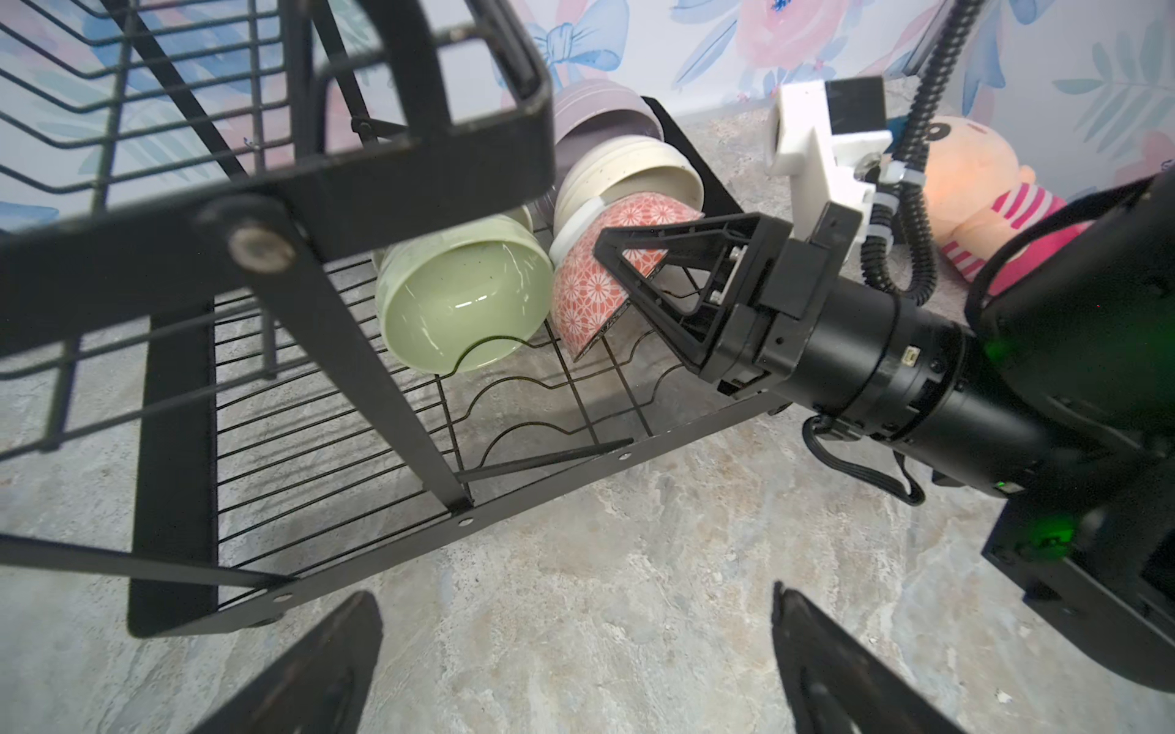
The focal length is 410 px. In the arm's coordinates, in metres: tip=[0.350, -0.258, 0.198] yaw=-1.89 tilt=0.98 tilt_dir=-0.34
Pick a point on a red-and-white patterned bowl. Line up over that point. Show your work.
Red-and-white patterned bowl: pixel (589, 301)
Where the gripper would land: (573, 616)
Error right in the image ≈ 0.007 m
Error up in the image ≈ 0.140 m
Image right, in the arm's axes = (cos(yaw), sin(yaw)) = (cos(-1.89), sin(-1.89)) = (-0.314, -0.949)
Image up, in the arm's axes = (-sin(yaw), cos(yaw)) = (0.949, -0.314)
Move = error right · image right + error up · image up = 0.007 · (-0.314, -0.949) + 0.140 · (0.949, -0.314) = (0.131, -0.051) m
New position = tip + move = (0.350, -0.258) + (0.131, -0.051) = (0.481, -0.309) m
Length of the move = √(0.131² + (-0.051)²) = 0.141 m
Lined up before moving (within 0.02 m)? 0.141 ≥ 0.02, so no
